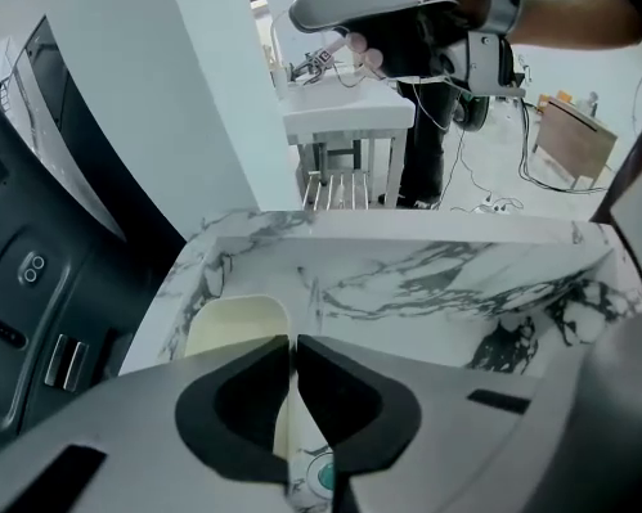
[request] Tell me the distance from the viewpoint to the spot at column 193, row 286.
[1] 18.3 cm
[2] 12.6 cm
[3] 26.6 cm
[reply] 2
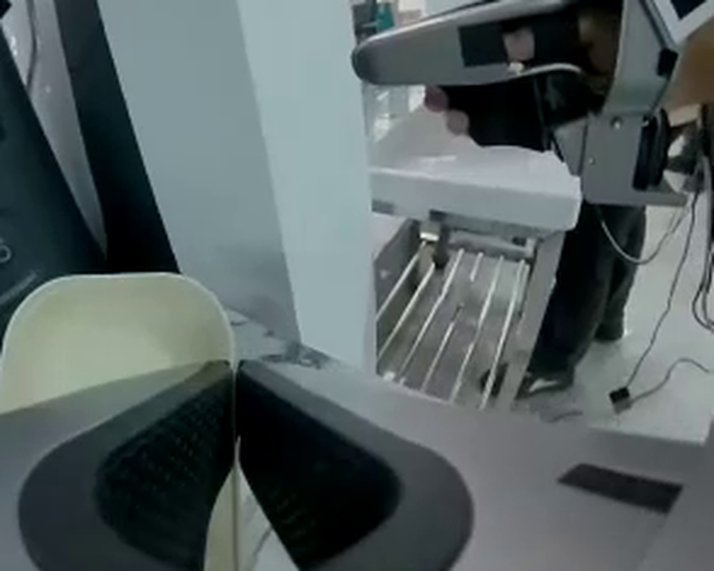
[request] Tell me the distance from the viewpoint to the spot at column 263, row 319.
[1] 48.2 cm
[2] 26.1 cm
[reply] 1
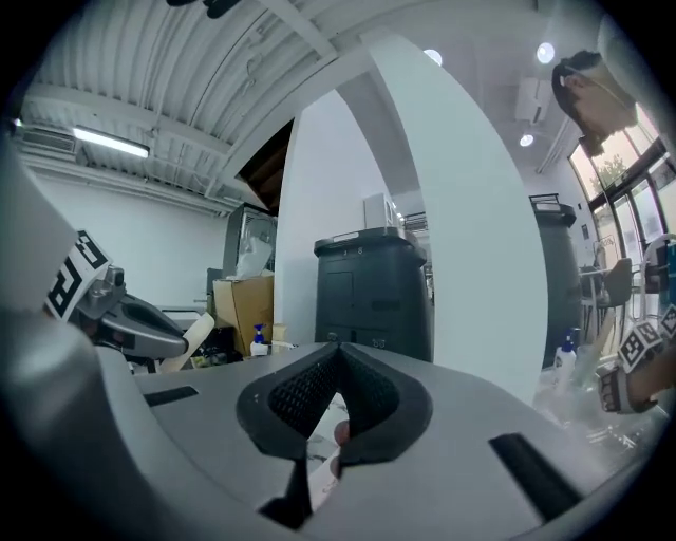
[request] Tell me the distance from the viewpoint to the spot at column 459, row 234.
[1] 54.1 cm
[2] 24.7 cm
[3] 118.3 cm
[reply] 2
